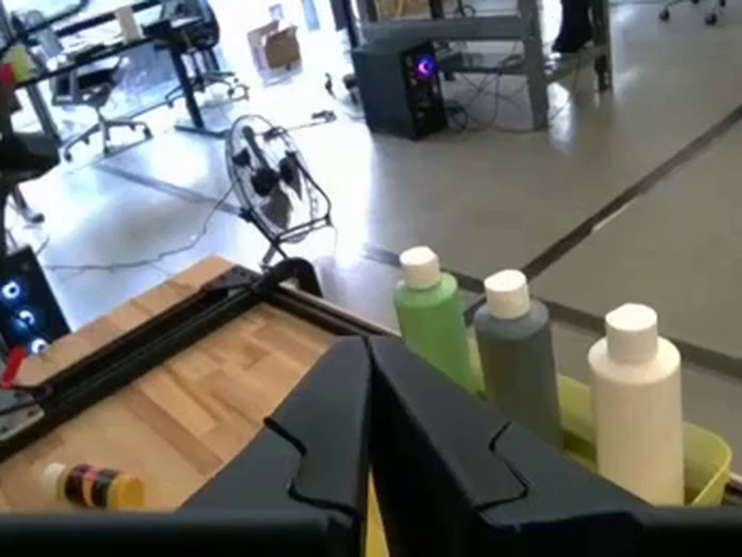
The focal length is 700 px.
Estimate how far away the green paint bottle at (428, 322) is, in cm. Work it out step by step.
Actual size: about 4.8 cm
Edge pixels: (400, 329), (462, 316)
Size in the image = sqrt((462 - 400)^2 + (329 - 316)^2) = 63 px
Depth = focal length * actual size / size in the image = 700 * 4.8 / 63 = 53.3 cm
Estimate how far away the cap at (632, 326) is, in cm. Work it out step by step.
Actual size: about 3.2 cm
Edge pixels: (632, 305), (632, 362)
Size in the image = 362 - 305 = 57 px
Depth = focal length * actual size / size in the image = 700 * 3.2 / 57 = 39.3 cm
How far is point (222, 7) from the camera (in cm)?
513.9
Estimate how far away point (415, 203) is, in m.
3.00
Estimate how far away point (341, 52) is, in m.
5.20
